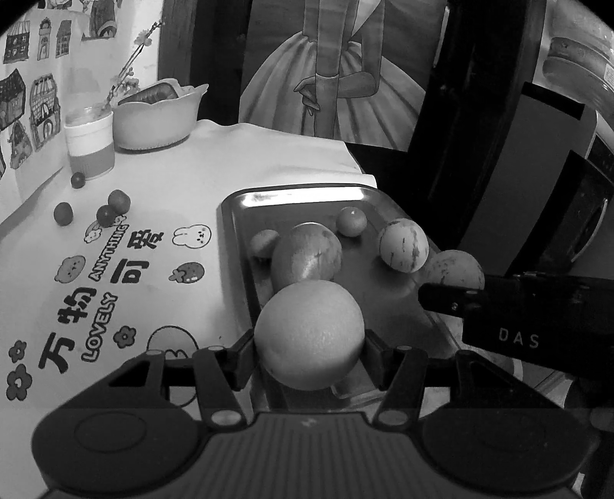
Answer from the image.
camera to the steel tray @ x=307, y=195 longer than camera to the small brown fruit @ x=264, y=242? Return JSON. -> {"result": true}
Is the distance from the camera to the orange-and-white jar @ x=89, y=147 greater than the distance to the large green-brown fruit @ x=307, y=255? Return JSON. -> {"result": true}
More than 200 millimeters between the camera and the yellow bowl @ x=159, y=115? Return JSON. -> {"result": true}
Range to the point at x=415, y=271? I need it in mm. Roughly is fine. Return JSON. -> {"result_mm": 254}
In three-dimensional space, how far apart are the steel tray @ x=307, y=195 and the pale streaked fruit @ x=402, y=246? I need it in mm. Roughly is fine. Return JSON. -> {"result_mm": 149}
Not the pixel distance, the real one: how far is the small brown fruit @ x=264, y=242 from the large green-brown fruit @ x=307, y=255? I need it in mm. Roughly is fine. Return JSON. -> {"result_mm": 61}
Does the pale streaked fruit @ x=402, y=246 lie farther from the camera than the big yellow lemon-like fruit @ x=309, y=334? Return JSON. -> {"result": true}
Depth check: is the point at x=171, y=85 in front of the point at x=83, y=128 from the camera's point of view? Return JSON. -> {"result": false}
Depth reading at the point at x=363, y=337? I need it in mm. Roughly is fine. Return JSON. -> {"result_mm": 131}
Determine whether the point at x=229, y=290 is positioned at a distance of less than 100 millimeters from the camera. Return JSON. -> {"result": false}
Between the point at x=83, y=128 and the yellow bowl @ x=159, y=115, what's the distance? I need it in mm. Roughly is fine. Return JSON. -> {"result_mm": 131}
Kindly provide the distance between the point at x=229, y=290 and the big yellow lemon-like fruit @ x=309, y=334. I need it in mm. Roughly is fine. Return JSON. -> {"result_mm": 122}
